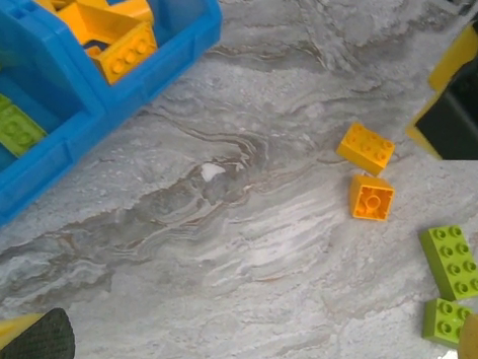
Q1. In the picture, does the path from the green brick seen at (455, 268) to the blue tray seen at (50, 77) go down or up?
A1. up

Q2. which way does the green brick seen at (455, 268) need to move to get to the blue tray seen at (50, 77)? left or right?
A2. left

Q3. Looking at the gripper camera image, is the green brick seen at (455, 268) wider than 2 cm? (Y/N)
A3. Y

